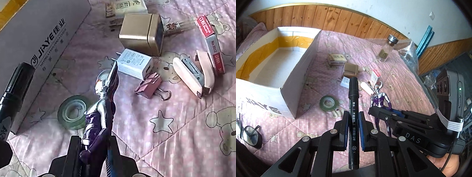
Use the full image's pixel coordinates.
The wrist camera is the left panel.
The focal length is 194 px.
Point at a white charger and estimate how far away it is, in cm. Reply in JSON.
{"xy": [135, 62], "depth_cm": 24.9}
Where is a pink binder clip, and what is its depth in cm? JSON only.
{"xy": [148, 84], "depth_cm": 23.4}
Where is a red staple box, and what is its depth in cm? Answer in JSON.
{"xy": [211, 42], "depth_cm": 17.9}
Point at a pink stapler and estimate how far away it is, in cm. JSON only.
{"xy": [194, 73], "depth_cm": 21.1}
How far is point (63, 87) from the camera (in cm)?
29.6
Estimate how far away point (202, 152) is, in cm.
17.4
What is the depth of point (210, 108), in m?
0.196
